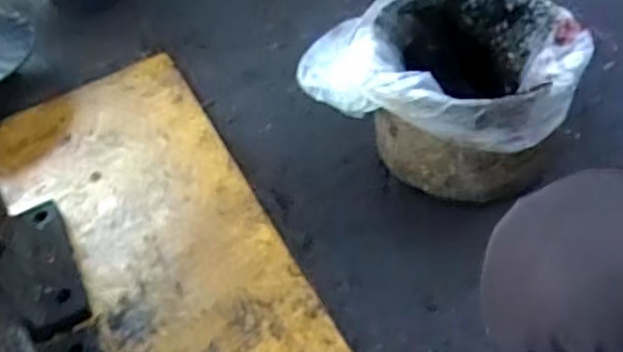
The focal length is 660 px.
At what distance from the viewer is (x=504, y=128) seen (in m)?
0.838

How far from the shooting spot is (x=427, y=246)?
3.008ft

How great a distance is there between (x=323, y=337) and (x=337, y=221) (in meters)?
0.197

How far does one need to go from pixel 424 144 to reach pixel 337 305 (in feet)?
0.797

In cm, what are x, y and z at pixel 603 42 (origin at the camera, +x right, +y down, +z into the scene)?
(57.4, -26.2, 125.6)

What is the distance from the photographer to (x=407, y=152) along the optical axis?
94.2 cm

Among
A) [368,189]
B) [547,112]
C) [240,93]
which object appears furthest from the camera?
[240,93]

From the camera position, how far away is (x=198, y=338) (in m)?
0.862

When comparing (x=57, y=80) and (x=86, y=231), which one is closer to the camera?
(x=86, y=231)

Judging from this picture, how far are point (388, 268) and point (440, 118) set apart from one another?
21.7cm

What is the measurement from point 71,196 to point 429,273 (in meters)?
0.577

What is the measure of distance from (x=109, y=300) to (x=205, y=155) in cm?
27.6

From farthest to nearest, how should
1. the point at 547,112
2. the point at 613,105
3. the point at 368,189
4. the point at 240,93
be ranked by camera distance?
the point at 240,93 → the point at 613,105 → the point at 368,189 → the point at 547,112

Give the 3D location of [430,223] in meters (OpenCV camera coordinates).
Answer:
(0.172, 0.069, 0.949)

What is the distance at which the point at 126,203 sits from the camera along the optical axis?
104.8cm

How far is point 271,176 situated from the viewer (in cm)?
106.5

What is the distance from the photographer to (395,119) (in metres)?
0.913

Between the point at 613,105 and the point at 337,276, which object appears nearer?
the point at 337,276

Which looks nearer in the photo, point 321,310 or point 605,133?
point 321,310

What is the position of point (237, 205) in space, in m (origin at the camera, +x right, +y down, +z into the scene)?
(-0.110, 0.043, 1.012)

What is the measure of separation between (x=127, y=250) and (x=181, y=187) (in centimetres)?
12.6

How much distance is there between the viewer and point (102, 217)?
103.4cm

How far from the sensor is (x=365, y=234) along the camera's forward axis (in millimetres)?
954
